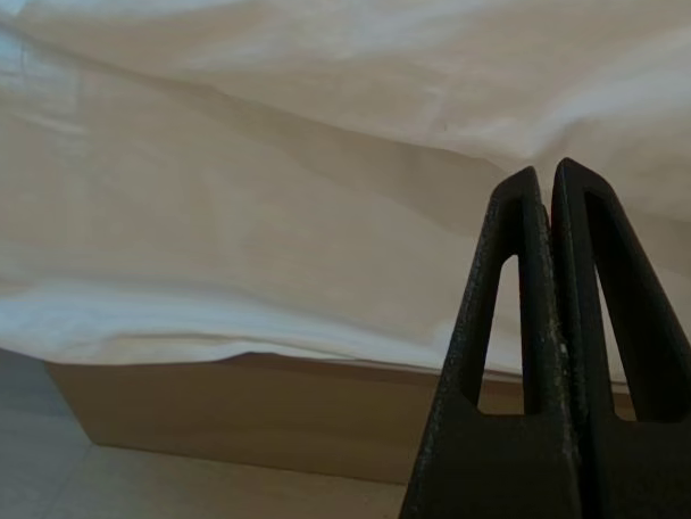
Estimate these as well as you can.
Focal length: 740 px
The spot at (x=566, y=17) or the spot at (x=383, y=269), which one's closer? Use a full sentence. In the depth comparison of the spot at (x=383, y=269) and the spot at (x=566, y=17), the closer one is the spot at (x=566, y=17).
How much extra depth does the spot at (x=118, y=209) have over the spot at (x=109, y=63), in cm? Use a full sentence. From the camera, the spot at (x=118, y=209) is more distant than the spot at (x=109, y=63) by 9.0 cm.
ok so the spot at (x=440, y=106) and the spot at (x=301, y=291), which one is further away from the camera in this shot
Use a full sentence. Depth comparison of the spot at (x=440, y=106) and the spot at (x=301, y=291): the farther is the spot at (x=301, y=291).
Please tell me the depth of the spot at (x=683, y=63) as seen from the camera. I need it in cm. Use a full sentence. The distance between the lens and the spot at (x=683, y=63) is 33.7 cm.
